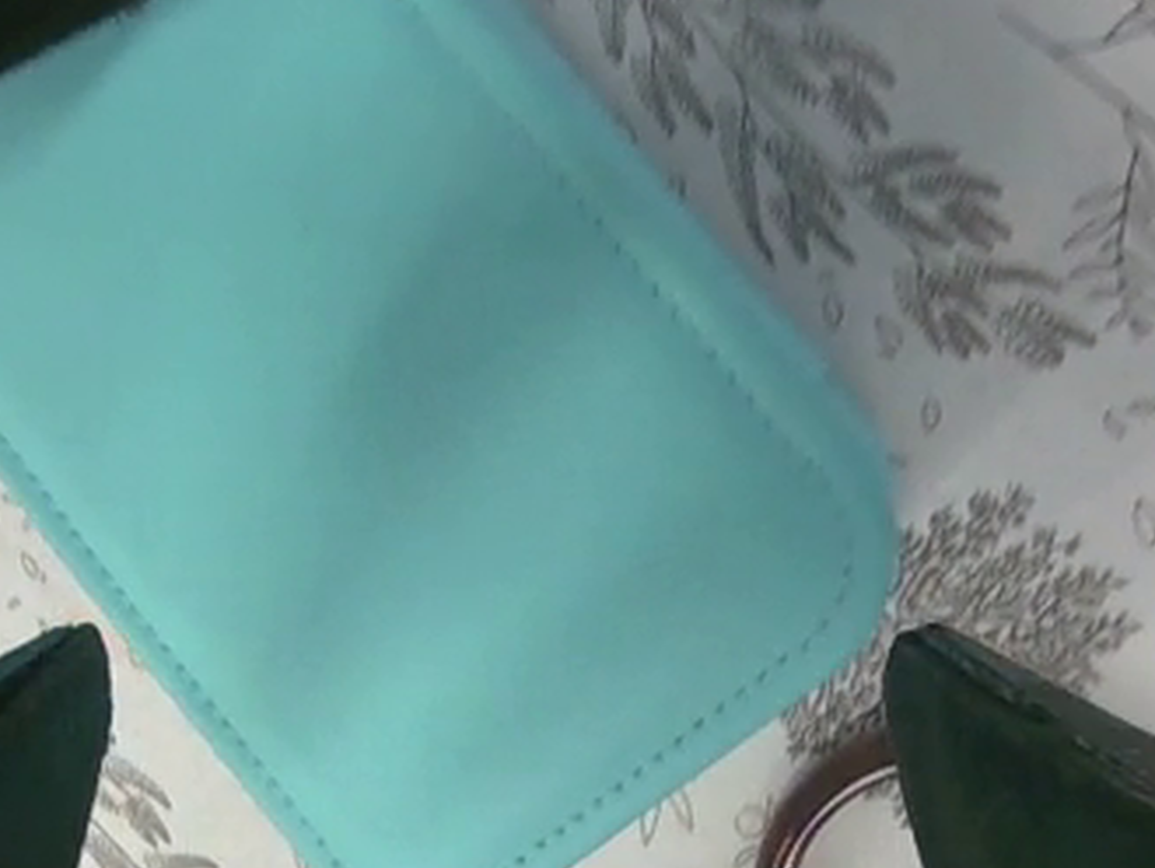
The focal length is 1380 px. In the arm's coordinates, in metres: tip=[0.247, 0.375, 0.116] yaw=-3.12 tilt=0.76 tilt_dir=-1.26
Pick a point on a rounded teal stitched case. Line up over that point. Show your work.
Rounded teal stitched case: at (372, 376)
Where the gripper would land: (599, 558)
Gap right in the image ~ -0.033 m
Gap up in the image ~ 0.026 m
Image right, in the arm's axes = (cos(yaw), sin(yaw)) = (cos(-3.12), sin(-3.12)) = (-1.000, -0.022)
Image up, in the arm's axes = (-sin(yaw), cos(yaw)) = (0.022, -1.000)
Move = gap right * image right + gap up * image up = -0.033 * (-1.000, -0.022) + 0.026 * (0.022, -1.000) = (0.034, -0.025) m
Goal = tip + move = (0.247, 0.375) + (0.034, -0.025) = (0.281, 0.350) m
Distance to move = sqrt(0.034**2 + (-0.025)**2) = 0.042 m
Lined up to begin with (within 0.02 m)? 0.042 >= 0.02, so no
